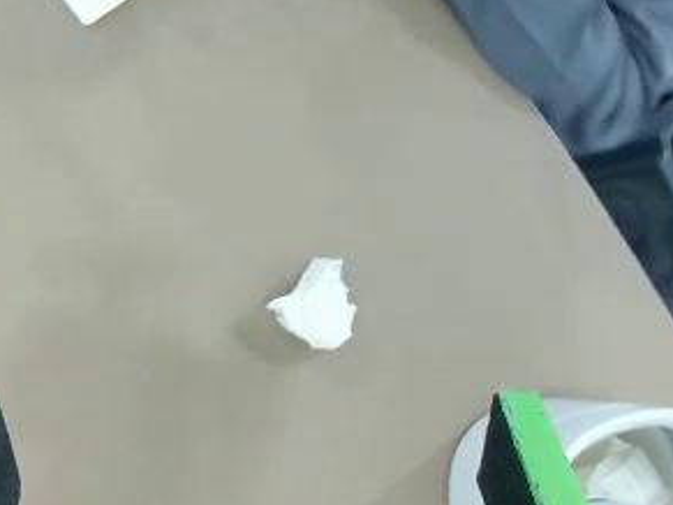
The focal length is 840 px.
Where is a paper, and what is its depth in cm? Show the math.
Location: (317, 311)
Opposite edges: (299, 281), (349, 332)
Apparent size = √((349 - 299)² + (332 - 281)²) = 71 px
Real size ≈ 4.4 cm
Distance from the camera = focal length × real size / apparent size = 840 × 4.4 / 71 = 52.1 cm
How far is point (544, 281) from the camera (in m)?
0.579
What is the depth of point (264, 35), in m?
0.557
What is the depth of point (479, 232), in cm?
57.2
